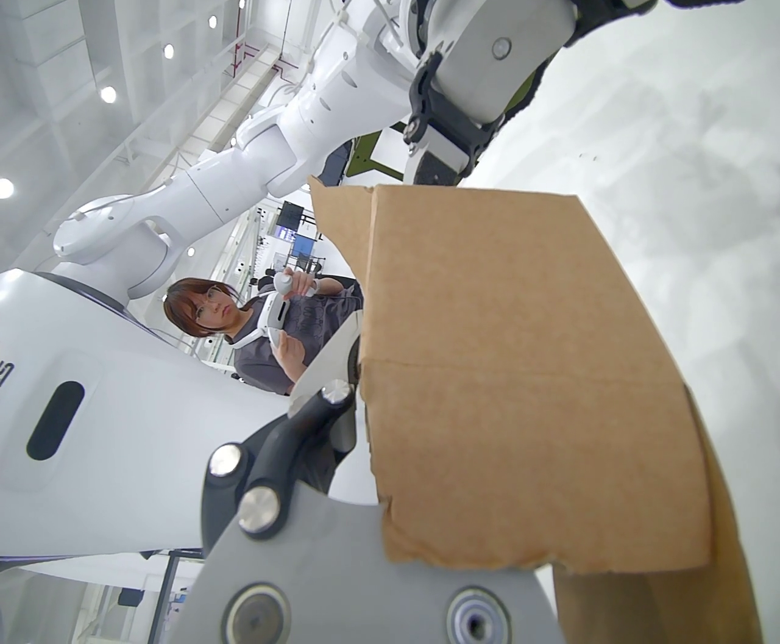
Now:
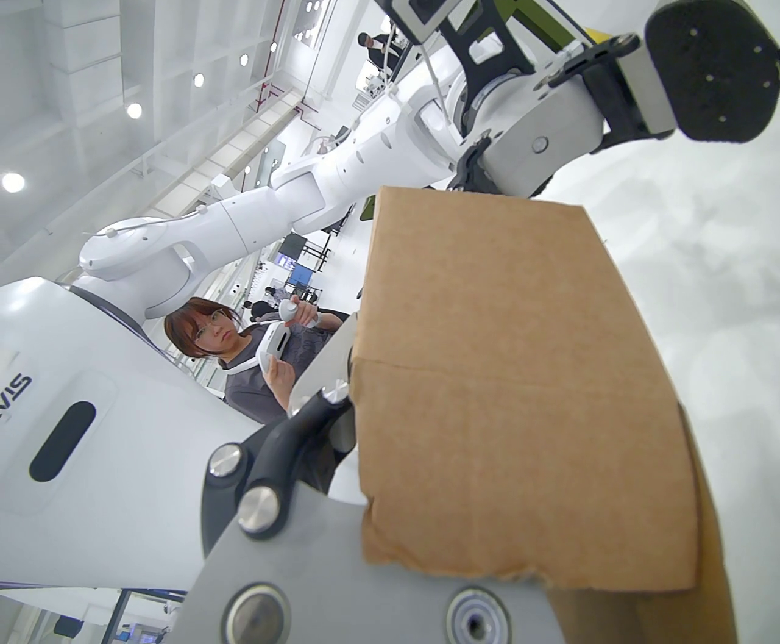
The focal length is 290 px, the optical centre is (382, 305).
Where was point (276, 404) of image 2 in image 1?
[285, 376]
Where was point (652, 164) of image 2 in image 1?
[648, 67]
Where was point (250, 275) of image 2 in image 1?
[252, 252]
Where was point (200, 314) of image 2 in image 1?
[195, 293]
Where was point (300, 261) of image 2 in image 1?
[299, 231]
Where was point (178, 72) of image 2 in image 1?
[147, 46]
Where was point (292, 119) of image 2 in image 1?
[272, 79]
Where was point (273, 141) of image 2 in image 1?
[255, 106]
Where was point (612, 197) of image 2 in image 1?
[606, 111]
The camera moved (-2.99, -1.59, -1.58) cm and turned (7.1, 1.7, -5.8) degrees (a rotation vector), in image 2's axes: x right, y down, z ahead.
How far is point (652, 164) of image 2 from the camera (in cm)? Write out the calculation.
In image 1: (648, 67)
Lens distortion: too large to triangulate
Depth ≈ 30.0 cm
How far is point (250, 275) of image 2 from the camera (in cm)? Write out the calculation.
In image 1: (252, 252)
Lens distortion: small
With the camera's turn undone = (252, 252) rotated by (-7.1, -1.7, 5.8) degrees = (248, 275)
Parallax in x = 248 - 250 = -2 px, too small to triangulate
Depth ≈ 549.3 cm
